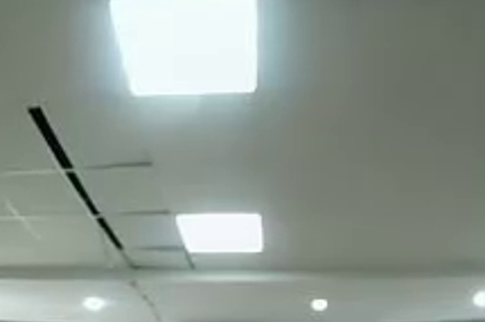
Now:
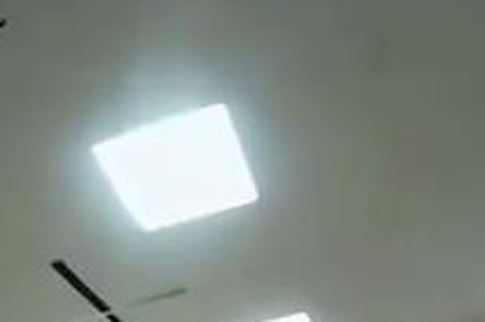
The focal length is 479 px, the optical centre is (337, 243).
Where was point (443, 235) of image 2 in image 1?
[414, 176]
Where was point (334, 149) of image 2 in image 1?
[344, 66]
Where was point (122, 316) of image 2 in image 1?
[82, 176]
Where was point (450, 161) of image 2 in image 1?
[446, 109]
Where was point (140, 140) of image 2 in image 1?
[161, 5]
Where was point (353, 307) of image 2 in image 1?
[306, 221]
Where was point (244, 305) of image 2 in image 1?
[205, 193]
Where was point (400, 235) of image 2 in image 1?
[375, 164]
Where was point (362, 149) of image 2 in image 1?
[369, 73]
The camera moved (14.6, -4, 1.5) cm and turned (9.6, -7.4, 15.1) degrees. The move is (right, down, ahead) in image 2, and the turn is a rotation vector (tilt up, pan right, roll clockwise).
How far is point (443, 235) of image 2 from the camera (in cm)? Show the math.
In image 1: (414, 176)
Lens distortion: small
Without the rotation = (414, 176) rotated by (-9.6, 7.4, -15.1) degrees = (467, 229)
Parallax in x = 467 - 443 = 24 px
Pixels from centre = 467 - 337 = 130 px
Depth = (focal length * move right - pixels from centre * move ahead) / parallax = (479 * 14.6 - 130 * 1.5) / 24 = (6993.4 - 195) / 24 = 6798.4 / 24 = 283.3 cm
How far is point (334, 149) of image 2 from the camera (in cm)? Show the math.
In image 1: (344, 66)
Lens distortion: too large to triangulate
Estimated depth: about 211.1 cm
